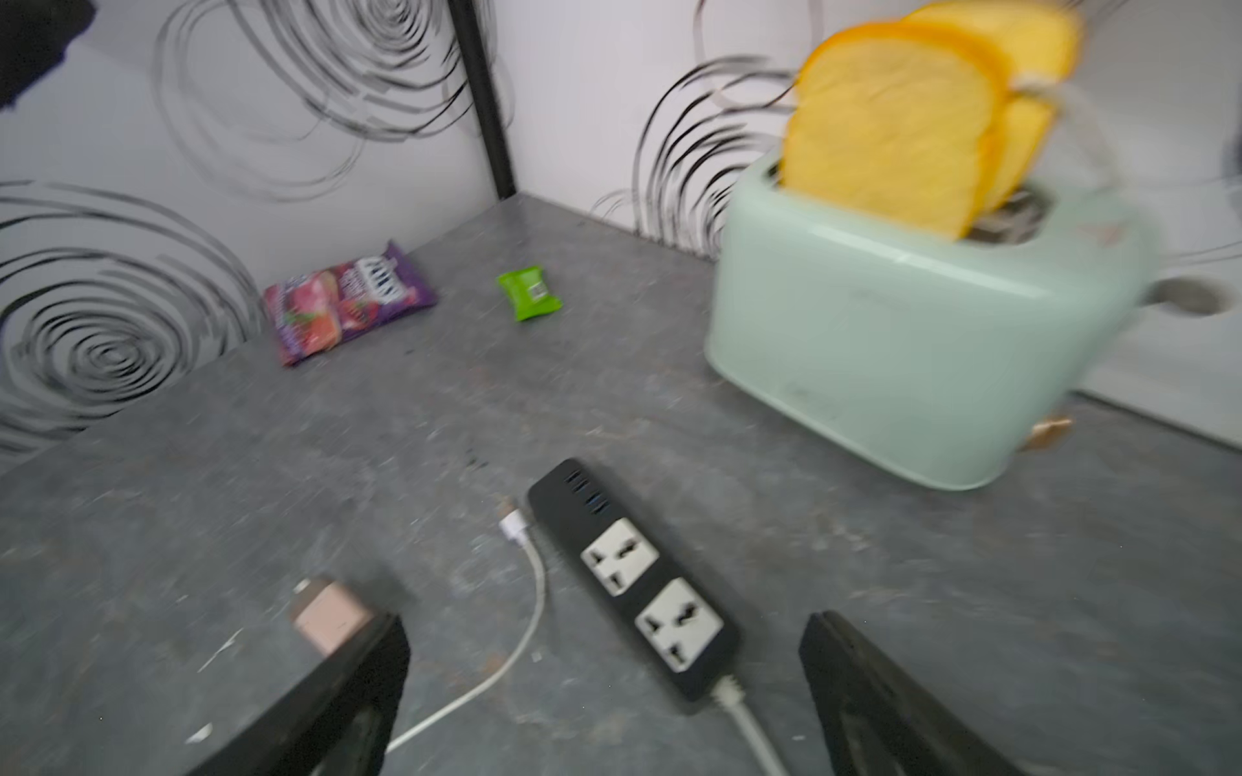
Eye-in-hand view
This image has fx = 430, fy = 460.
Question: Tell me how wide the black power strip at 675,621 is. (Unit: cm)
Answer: 4.8

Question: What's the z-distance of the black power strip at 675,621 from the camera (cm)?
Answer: 24.3

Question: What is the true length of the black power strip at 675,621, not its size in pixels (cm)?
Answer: 15.5

